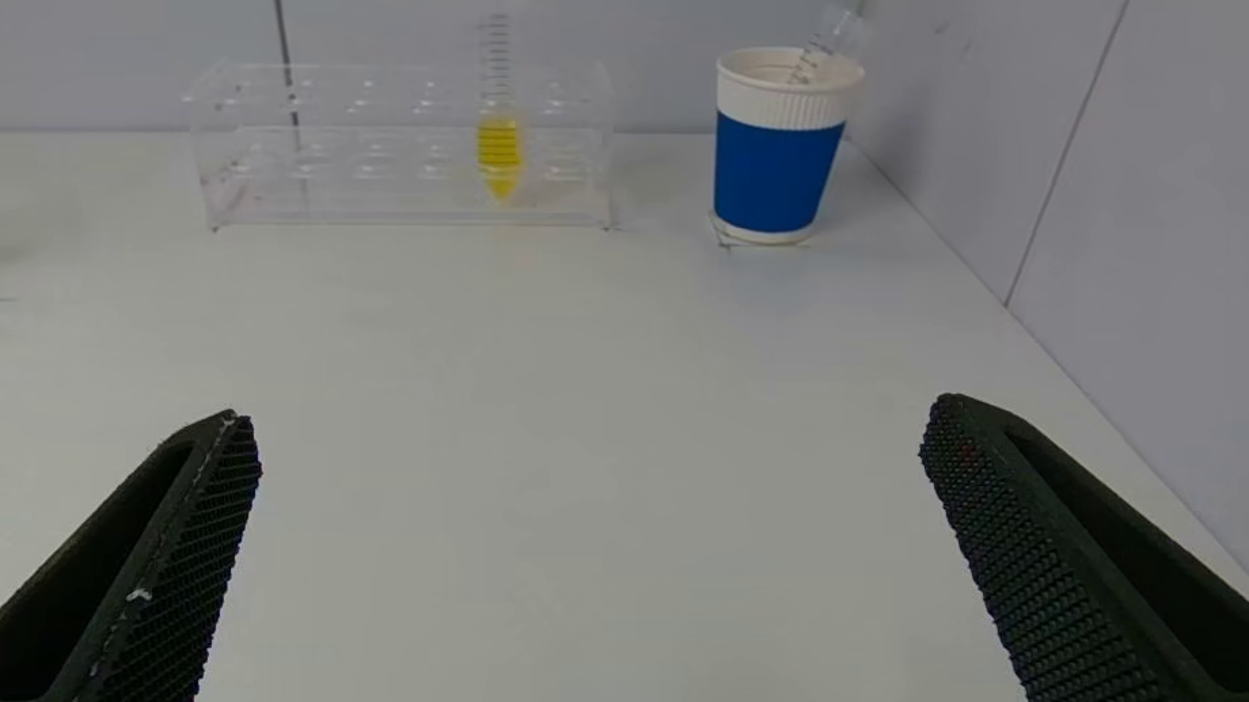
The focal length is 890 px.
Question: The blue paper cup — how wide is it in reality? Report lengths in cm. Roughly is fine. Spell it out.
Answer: Six centimetres

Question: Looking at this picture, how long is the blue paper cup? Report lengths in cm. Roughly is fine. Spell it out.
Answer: Eleven centimetres

